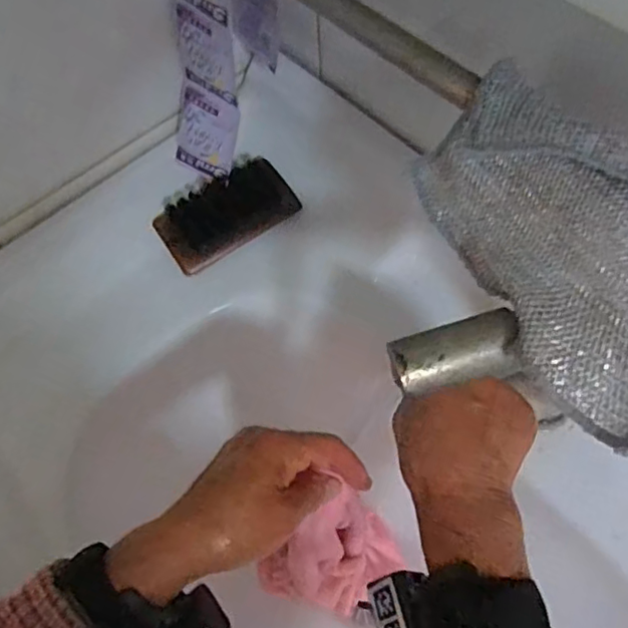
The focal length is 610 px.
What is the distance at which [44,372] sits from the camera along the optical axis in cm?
50.4

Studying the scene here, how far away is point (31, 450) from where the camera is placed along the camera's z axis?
48.1 cm

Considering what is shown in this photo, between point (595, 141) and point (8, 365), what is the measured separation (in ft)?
1.511

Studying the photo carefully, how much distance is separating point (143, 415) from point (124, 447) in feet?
0.098

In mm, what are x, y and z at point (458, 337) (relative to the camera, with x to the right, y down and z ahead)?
(69, 11, 286)

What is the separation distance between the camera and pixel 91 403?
1.654ft

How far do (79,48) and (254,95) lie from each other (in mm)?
174

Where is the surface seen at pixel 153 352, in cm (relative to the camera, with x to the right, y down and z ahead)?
(-13.7, 3.2, 53.0)

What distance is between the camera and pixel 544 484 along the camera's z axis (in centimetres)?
48.2

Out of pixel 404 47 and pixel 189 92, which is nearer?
pixel 404 47

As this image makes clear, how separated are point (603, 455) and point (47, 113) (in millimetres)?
507

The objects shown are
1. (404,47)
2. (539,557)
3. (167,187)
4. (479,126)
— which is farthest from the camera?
(167,187)

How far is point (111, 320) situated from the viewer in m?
0.533

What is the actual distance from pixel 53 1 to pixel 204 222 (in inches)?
8.27

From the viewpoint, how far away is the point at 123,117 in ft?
1.749

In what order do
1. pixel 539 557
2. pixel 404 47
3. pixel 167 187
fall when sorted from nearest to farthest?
pixel 404 47
pixel 539 557
pixel 167 187

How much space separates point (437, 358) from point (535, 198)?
90 millimetres

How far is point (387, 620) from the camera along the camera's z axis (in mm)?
343

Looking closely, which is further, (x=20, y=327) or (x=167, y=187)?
(x=167, y=187)

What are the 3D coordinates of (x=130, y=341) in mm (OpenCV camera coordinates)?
(-157, 23, 529)

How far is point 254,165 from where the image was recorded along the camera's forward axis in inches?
22.26

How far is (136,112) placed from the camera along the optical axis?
53.8cm
